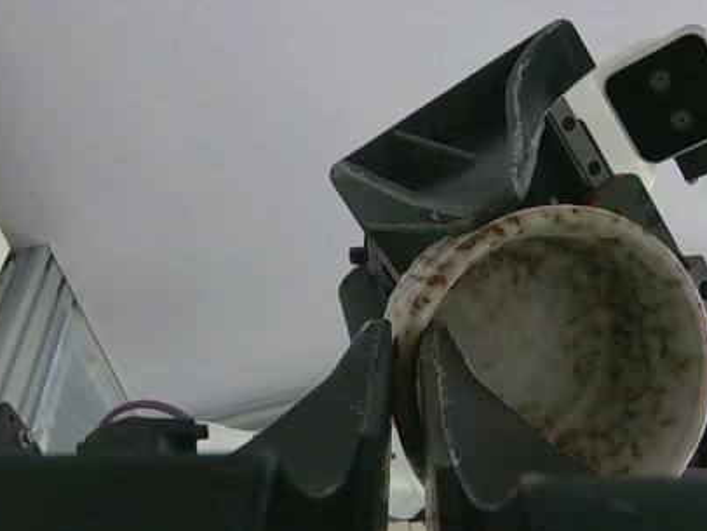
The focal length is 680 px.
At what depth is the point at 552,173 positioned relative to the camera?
0.263 metres

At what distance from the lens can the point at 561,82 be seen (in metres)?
0.224

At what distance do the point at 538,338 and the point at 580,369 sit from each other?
0.044ft

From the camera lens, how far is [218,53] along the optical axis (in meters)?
0.629

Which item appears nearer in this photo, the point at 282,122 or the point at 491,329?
the point at 491,329

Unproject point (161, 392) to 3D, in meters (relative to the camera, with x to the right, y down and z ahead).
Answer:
(-0.233, 0.155, 0.850)

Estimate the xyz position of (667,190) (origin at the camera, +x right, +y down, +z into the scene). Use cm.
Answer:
(37.6, -9.0, 78.6)

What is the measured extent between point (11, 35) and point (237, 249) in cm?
29.1

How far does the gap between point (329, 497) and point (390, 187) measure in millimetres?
147

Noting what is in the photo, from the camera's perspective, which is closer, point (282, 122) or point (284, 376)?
point (282, 122)

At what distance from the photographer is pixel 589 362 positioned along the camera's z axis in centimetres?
16.9

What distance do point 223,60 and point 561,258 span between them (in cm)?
53.3

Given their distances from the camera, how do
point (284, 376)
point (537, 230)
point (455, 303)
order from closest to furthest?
point (537, 230) < point (455, 303) < point (284, 376)

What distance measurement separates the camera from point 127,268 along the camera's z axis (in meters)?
0.746

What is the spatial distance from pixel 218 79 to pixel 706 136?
48.1 cm

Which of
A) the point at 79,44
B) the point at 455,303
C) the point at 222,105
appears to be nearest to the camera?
the point at 455,303

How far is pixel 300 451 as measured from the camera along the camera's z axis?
8.0 centimetres

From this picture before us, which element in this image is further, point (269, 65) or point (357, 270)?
point (269, 65)

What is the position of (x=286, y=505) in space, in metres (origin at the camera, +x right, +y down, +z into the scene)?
(-0.004, 0.013, 0.037)

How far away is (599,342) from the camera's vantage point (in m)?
0.167

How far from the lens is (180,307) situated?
0.783m

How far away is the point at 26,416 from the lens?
58.3cm

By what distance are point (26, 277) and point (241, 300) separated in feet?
0.731
